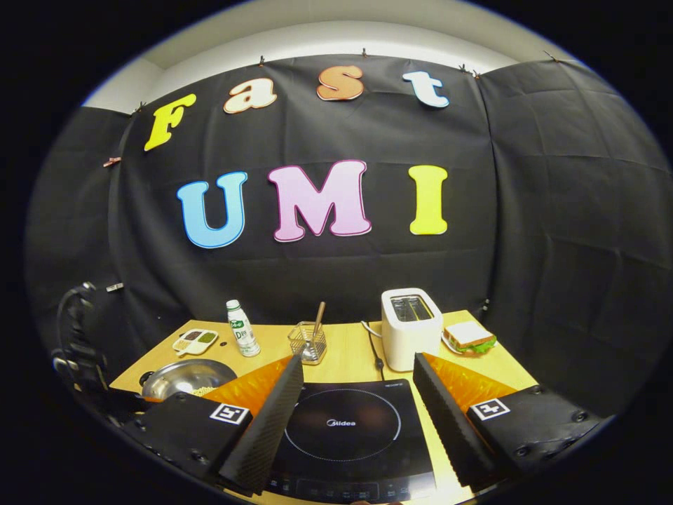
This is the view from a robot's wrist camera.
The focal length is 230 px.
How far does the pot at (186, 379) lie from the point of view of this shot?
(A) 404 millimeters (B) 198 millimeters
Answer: A
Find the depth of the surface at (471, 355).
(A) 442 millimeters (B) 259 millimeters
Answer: A
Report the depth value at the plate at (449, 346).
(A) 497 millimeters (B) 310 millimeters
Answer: A
